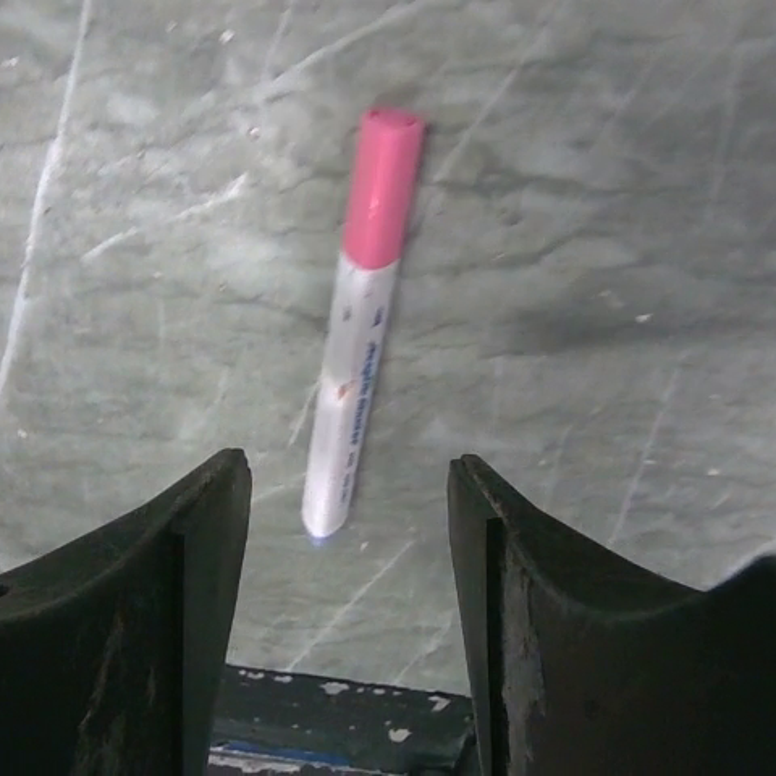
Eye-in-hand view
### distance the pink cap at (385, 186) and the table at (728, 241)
About 7.5 cm.

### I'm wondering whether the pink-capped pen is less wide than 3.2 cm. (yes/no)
Yes.

